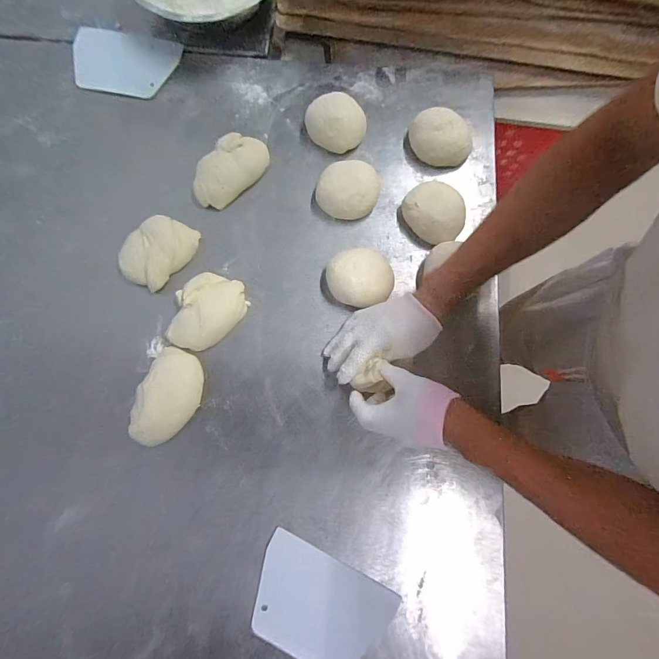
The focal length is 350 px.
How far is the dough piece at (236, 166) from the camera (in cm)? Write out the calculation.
Opposite edges: (259, 139), (200, 205)
Physical size ≈ 14.3 cm
Size in pixels = √((259 - 200)² + (205 - 139)²) = 89 px
Depth = focal length · physical size / size in pixels = 350 · 14.3 / 89 = 56.2 cm
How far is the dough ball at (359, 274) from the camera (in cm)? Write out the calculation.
Opposite edges: (325, 278), (394, 278)
Physical size ≈ 10.6 cm
Size in pixels = 394 - 325 = 69 px
Depth = focal length · physical size / size in pixels = 350 · 10.6 / 69 = 53.8 cm
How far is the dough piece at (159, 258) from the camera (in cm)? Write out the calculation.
Opposite edges: (184, 223), (128, 280)
Physical size ≈ 12.3 cm
Size in pixels = √((184 - 128)² + (280 - 223)²) = 80 px
Depth = focal length · physical size / size in pixels = 350 · 12.3 / 80 = 53.8 cm
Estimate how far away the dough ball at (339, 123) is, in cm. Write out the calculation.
Opposite edges: (335, 91), (335, 154)
Physical size ≈ 10.4 cm
Size in pixels = 154 - 91 = 63 px
Depth = focal length · physical size / size in pixels = 350 · 10.4 / 63 = 57.8 cm
